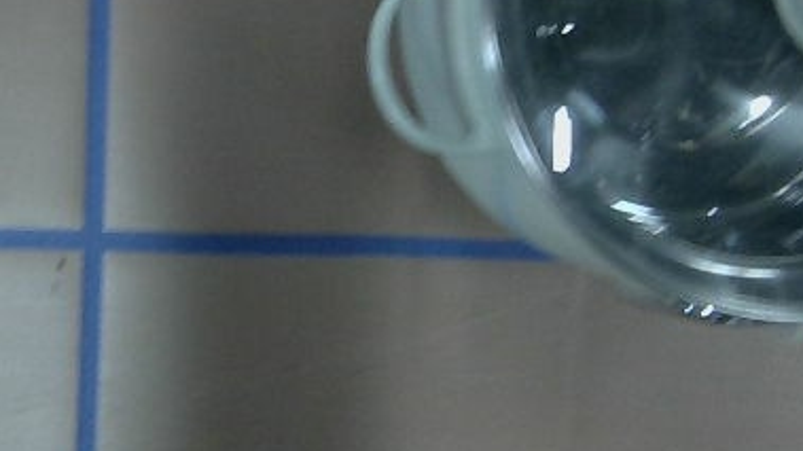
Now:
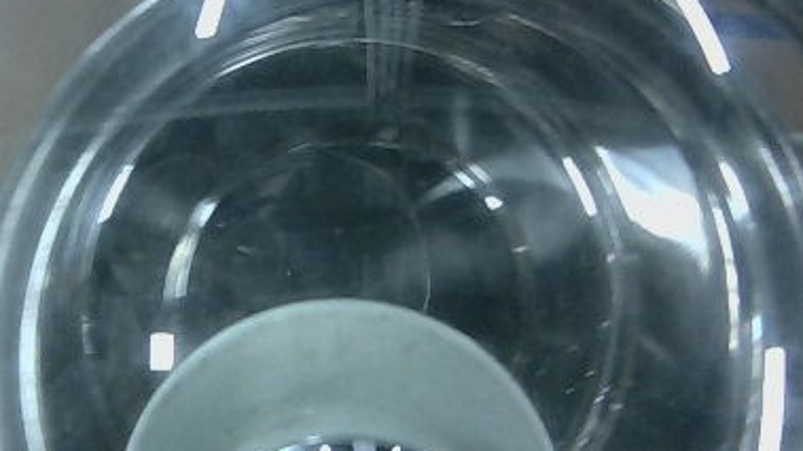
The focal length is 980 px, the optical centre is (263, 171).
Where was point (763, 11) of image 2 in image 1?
out of view
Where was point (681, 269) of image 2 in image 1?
out of view
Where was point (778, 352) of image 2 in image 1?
out of view
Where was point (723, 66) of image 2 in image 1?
out of view
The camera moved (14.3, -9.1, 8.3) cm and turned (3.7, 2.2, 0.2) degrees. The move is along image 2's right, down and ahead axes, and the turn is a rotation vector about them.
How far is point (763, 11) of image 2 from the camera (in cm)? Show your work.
Match in image 1: out of view, so can't triangulate
Estimated depth ~ 20.7 cm
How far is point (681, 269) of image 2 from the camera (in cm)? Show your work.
Match in image 1: out of view, so can't triangulate
Estimated depth ~ 22.9 cm
